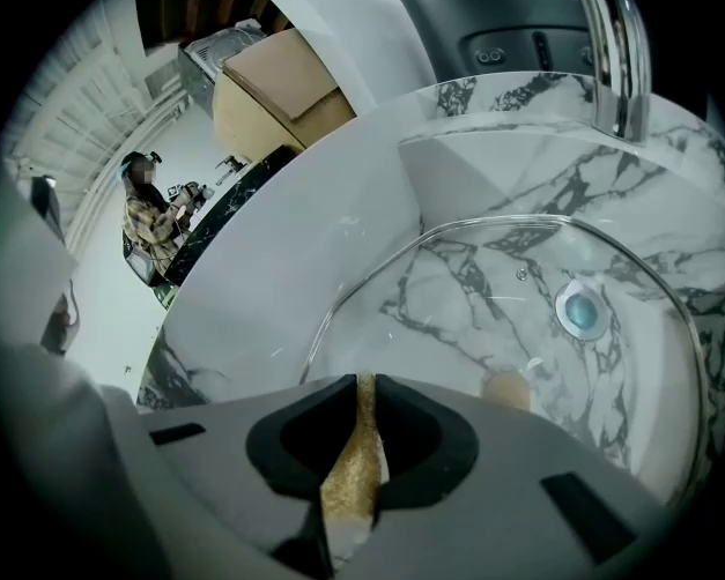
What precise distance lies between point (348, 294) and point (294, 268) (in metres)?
0.06

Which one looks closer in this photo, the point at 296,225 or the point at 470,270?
the point at 296,225

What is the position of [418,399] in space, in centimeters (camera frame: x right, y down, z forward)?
(2.5, 5.0, 7.1)

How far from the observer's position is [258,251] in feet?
0.32

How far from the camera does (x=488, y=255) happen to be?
0.567 ft

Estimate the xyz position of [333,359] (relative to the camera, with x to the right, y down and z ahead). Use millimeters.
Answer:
(-30, 73, 174)

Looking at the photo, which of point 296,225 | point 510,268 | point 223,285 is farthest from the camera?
point 510,268

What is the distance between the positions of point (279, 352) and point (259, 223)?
0.10m

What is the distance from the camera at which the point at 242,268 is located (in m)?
0.10

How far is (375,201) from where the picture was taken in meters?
0.15

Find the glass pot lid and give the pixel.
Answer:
(479, 287)

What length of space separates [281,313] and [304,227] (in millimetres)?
65

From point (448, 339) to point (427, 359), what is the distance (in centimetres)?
2.7

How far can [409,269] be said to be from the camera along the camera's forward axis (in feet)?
0.71

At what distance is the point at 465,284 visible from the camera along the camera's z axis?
170 mm

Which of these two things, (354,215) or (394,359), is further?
(394,359)

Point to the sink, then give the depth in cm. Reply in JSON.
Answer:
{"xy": [328, 212], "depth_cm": 12.3}

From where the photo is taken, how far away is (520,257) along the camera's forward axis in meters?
0.15

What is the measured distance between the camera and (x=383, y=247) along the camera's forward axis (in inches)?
6.99
